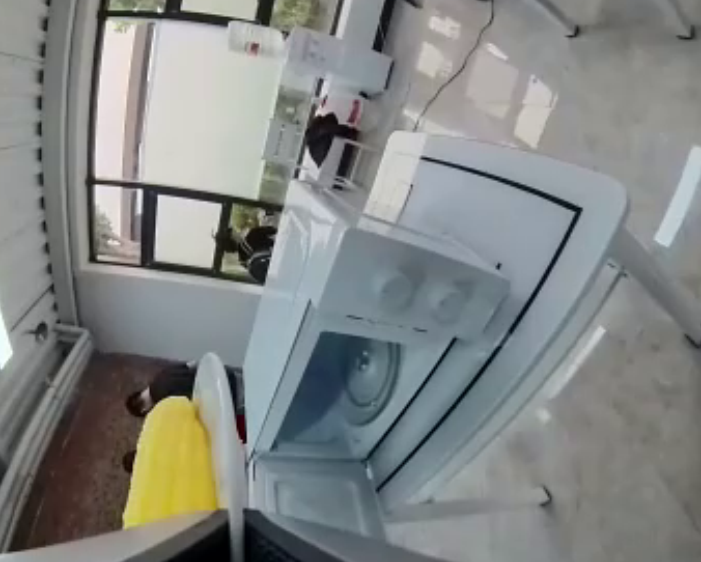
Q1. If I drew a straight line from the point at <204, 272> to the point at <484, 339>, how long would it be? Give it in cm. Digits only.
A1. 353

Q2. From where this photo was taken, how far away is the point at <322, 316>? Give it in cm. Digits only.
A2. 40

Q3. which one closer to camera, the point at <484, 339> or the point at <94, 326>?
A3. point at <484, 339>

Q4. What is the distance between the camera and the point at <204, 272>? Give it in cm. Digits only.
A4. 344

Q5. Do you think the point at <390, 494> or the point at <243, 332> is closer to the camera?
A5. point at <390, 494>

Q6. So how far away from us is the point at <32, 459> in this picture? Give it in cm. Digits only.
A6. 142

